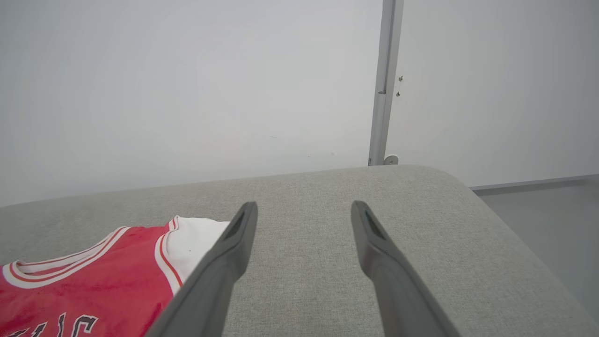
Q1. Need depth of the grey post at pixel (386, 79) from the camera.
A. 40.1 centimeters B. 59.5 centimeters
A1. B

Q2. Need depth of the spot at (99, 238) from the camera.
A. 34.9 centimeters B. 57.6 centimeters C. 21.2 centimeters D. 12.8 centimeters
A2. A

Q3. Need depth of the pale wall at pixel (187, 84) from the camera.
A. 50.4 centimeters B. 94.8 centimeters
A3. A

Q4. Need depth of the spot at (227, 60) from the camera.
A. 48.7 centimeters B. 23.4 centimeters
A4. A

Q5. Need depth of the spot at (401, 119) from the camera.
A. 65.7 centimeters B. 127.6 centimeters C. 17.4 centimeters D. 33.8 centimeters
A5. A

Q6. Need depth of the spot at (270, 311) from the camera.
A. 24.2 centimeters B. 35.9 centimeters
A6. A

